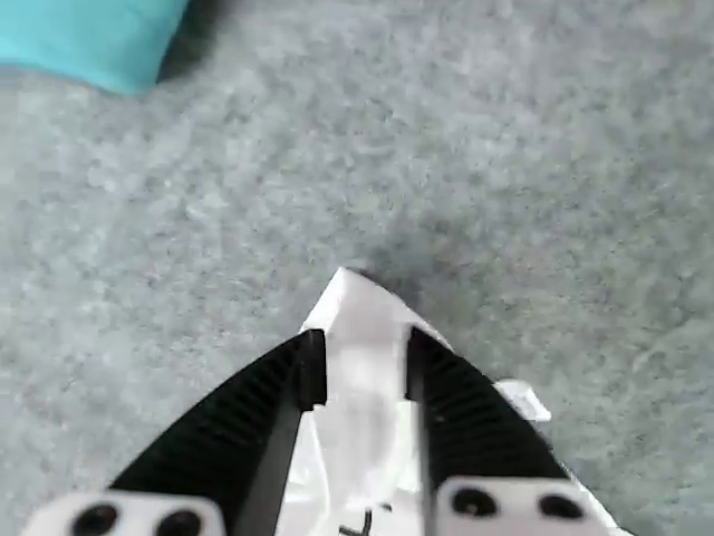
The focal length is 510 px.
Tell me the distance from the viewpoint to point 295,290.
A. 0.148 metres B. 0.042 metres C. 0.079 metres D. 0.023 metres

A

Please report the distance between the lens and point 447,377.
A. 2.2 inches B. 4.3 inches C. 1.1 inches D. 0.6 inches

B

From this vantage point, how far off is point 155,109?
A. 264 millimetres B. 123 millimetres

B

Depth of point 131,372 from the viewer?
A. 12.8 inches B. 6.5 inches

B

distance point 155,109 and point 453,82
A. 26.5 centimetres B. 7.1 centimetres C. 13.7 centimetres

B

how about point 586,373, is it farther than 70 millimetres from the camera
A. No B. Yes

B

